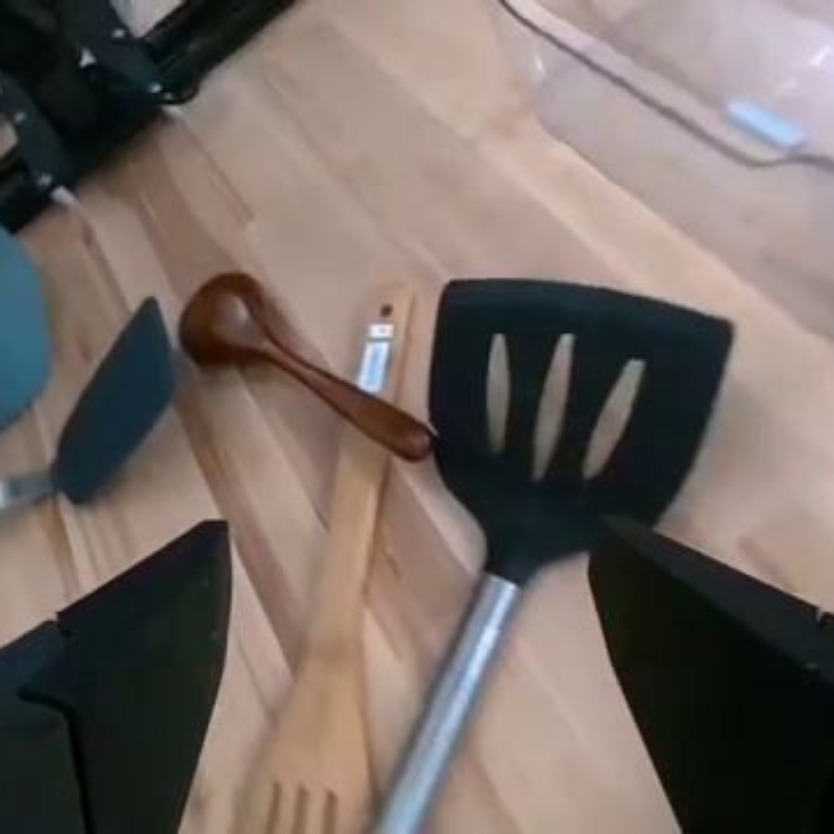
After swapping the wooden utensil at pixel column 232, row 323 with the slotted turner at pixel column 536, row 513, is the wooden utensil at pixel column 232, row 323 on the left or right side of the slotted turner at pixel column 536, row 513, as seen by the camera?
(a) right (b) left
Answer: a
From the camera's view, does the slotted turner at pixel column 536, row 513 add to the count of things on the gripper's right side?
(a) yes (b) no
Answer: a
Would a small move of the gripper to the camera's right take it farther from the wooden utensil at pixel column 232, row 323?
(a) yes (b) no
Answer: a
